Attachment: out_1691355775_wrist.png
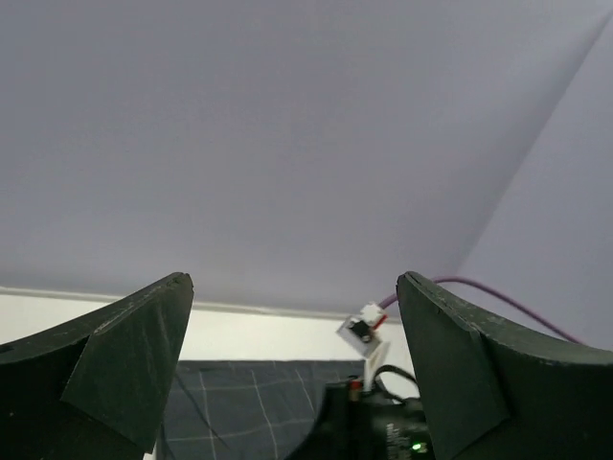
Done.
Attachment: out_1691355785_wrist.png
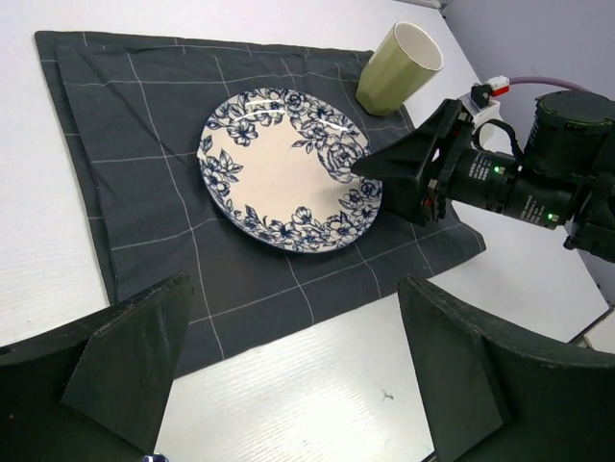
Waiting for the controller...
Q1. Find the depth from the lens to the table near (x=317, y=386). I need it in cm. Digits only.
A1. 36.4

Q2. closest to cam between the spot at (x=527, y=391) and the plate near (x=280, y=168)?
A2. spot at (x=527, y=391)

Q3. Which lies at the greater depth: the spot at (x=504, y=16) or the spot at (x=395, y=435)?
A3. spot at (x=504, y=16)

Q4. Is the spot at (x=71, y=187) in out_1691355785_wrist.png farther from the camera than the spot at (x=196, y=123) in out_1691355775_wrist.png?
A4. no

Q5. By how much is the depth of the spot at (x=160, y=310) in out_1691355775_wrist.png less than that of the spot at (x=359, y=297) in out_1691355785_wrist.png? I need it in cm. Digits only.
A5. 30.6

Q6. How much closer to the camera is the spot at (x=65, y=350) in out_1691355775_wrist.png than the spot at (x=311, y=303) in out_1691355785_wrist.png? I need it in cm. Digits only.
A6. 31.7

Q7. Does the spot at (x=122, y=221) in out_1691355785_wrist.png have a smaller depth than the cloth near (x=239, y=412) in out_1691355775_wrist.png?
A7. yes

